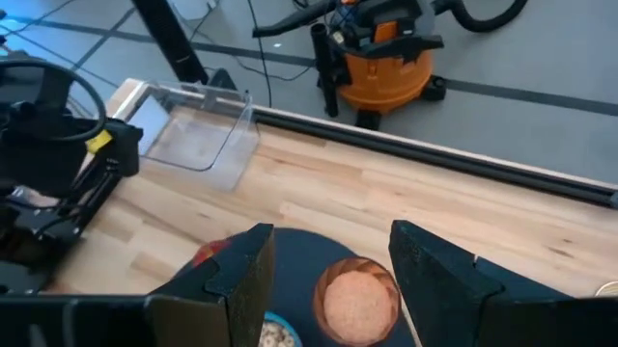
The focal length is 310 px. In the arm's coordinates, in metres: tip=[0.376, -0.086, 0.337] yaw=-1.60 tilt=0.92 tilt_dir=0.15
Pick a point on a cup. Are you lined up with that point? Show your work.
Cup: at (357, 304)
Going straight down, the gripper lands at: (371, 316)
Gap right in the picture ≈ -0.012 m
Gap up in the picture ≈ 0.013 m
Picture right, in the arm's axes = (cos(yaw), sin(yaw)) = (cos(-1.60), sin(-1.60)) = (-0.029, -1.000)
Picture up, in the arm's axes = (-sin(yaw), cos(yaw)) = (1.000, -0.029)
Move = gap right × picture right + gap up × picture up = -0.012 × (-0.029, -1.000) + 0.013 × (1.000, -0.029) = (0.013, 0.012) m
Target = tip + move = (0.376, -0.086) + (0.013, 0.012) = (0.389, -0.074) m
Length of the move = √(0.013² + 0.012²) = 0.018 m
Lined up (within 0.02 m)? 0.018 < 0.02, so yes
